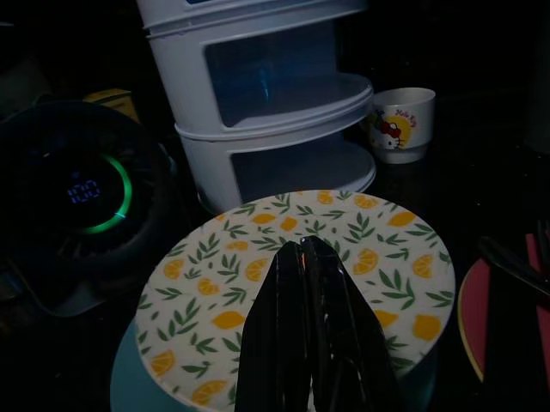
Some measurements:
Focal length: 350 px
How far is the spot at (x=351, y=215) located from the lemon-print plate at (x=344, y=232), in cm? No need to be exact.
About 2 centimetres.
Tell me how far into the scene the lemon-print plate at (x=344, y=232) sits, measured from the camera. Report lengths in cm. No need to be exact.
About 25 centimetres.
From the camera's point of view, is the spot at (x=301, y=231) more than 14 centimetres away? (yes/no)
Yes.
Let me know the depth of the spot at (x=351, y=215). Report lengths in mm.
About 265 millimetres.
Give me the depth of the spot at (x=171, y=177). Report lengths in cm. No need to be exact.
About 33 centimetres.
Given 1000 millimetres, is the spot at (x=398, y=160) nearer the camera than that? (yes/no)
Yes.
